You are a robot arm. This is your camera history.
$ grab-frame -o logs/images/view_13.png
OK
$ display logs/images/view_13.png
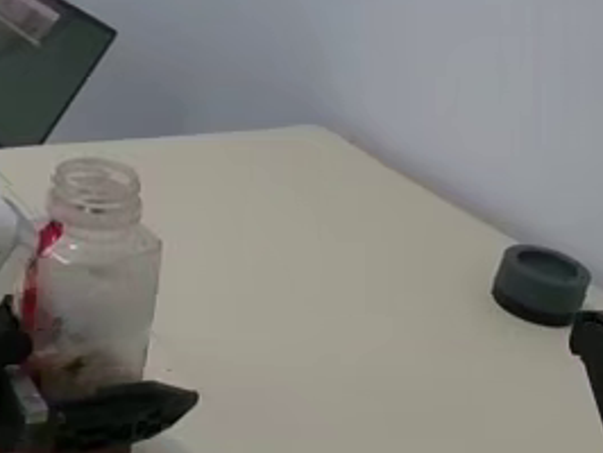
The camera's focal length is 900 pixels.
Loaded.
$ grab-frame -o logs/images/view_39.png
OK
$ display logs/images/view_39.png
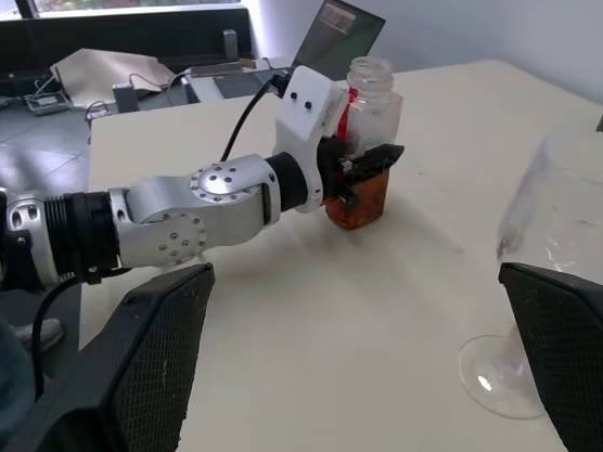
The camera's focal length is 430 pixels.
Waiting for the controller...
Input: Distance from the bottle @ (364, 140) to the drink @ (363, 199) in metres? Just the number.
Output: 0.06
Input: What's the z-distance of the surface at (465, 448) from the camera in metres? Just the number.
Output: 0.25
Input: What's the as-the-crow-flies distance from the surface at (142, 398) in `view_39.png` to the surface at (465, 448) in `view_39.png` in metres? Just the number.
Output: 0.25
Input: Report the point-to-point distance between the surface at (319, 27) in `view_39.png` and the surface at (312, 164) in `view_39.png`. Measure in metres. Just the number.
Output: 0.90
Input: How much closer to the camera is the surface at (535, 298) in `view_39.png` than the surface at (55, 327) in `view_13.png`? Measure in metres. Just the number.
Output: 0.26
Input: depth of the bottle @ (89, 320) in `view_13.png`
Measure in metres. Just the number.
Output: 0.35
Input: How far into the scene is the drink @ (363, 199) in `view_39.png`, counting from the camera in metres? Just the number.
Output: 0.40
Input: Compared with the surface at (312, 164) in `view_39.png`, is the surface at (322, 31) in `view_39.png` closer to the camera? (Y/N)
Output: N
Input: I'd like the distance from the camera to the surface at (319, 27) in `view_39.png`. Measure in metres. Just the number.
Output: 1.11
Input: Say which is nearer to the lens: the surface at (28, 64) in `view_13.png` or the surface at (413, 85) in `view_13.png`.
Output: surface at (413, 85) in `view_13.png`
